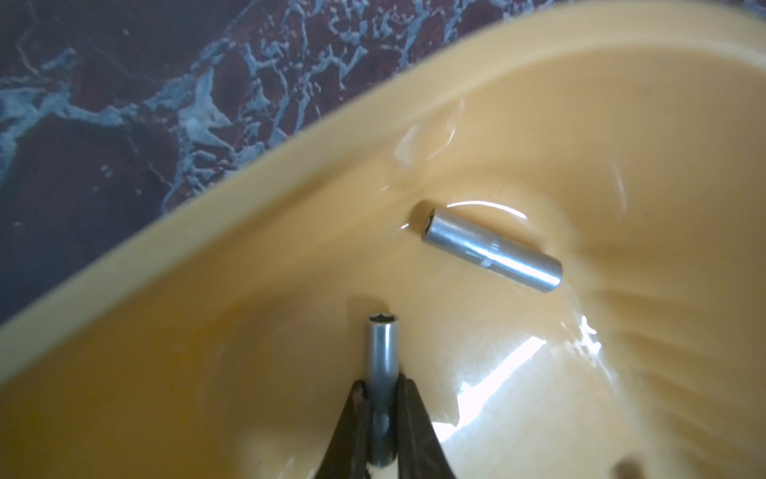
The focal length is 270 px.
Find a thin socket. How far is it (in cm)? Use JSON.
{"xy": [466, 240], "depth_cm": 8.4}
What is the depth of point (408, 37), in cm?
9.7
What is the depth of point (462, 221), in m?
0.085
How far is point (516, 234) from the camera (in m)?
0.091
